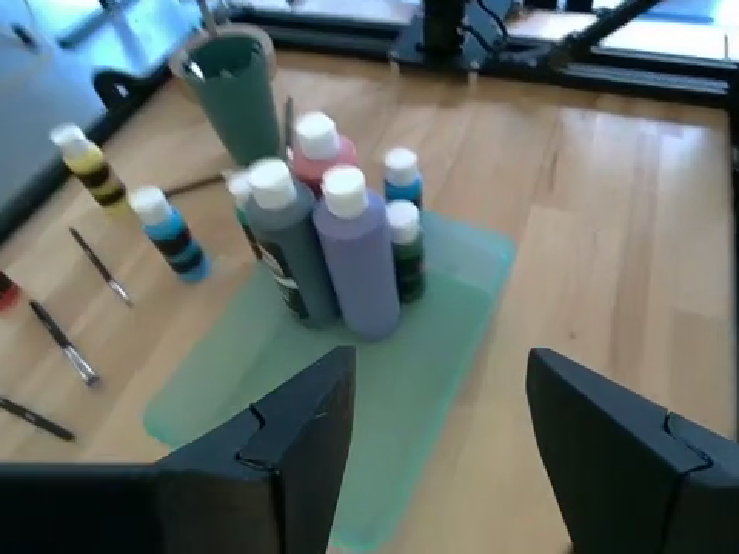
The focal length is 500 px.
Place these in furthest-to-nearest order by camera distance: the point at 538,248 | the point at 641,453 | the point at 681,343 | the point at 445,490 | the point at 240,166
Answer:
the point at 240,166, the point at 538,248, the point at 681,343, the point at 445,490, the point at 641,453

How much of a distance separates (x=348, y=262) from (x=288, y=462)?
0.281 metres

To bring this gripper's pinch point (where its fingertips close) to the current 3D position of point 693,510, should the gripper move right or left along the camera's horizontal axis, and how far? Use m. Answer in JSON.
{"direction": "right", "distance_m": 0.021}

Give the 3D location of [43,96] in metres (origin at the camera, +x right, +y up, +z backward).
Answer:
(-1.487, 0.828, -2.343)

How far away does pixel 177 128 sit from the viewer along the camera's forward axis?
645 millimetres

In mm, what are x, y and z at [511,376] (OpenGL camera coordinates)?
(115, -80, -396)

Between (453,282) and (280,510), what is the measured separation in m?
0.406

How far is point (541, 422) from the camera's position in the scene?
3.73 inches

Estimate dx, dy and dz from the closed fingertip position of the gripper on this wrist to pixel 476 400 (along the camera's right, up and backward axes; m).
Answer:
(0.069, -0.078, -0.279)

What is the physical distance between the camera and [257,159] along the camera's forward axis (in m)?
0.577

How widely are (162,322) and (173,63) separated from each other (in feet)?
1.314

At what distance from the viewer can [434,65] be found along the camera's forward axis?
0.637m

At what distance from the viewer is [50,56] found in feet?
8.357

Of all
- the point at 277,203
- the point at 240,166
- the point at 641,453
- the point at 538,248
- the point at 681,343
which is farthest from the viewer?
the point at 240,166

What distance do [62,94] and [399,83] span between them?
2293mm

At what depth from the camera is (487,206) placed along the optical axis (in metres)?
0.507

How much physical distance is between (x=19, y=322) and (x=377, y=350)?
349 millimetres

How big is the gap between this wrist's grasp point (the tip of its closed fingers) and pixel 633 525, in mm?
50

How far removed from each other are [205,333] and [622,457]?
432 millimetres

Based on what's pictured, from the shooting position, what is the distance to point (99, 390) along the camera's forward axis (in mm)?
436

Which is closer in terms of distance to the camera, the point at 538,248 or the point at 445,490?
the point at 445,490

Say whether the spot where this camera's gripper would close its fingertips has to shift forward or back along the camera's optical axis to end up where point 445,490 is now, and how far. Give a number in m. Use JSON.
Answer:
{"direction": "forward", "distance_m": 0.244}

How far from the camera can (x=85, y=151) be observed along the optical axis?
50.3 cm

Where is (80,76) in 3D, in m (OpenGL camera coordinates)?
(-1.362, 0.950, -2.414)

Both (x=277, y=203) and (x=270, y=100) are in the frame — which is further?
(x=270, y=100)

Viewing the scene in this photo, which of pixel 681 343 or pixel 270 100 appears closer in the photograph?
pixel 681 343

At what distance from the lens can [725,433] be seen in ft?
1.148
